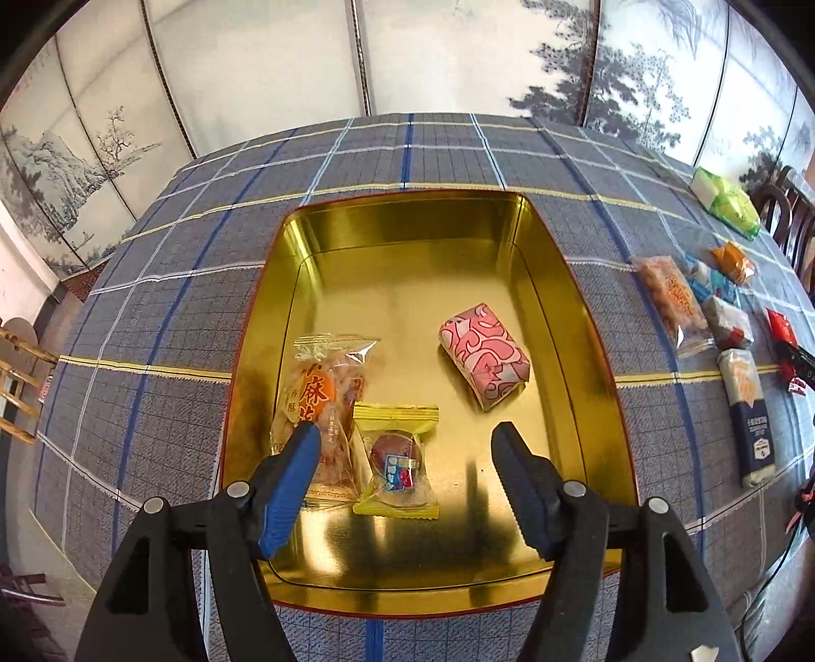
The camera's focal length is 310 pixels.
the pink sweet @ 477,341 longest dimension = 52 millimeters
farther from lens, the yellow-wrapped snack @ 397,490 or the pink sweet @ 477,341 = The pink sweet
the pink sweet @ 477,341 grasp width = 33 millimeters
